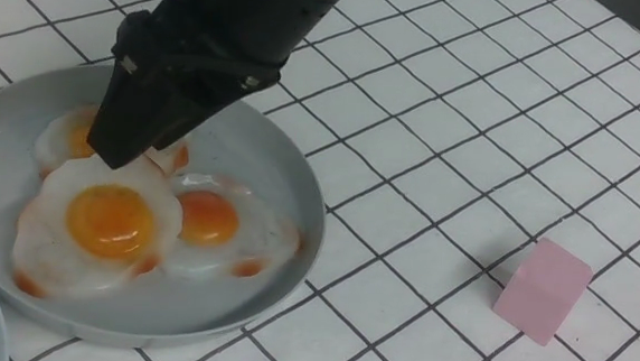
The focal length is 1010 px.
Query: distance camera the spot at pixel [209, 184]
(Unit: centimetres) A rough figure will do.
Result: Estimated at 56 centimetres.
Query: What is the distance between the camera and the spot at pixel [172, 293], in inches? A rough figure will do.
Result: I'd say 19 inches.
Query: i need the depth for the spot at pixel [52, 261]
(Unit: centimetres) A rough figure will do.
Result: Around 49 centimetres.
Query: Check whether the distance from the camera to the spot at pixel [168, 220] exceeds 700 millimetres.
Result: no
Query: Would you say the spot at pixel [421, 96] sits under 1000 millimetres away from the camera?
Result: yes
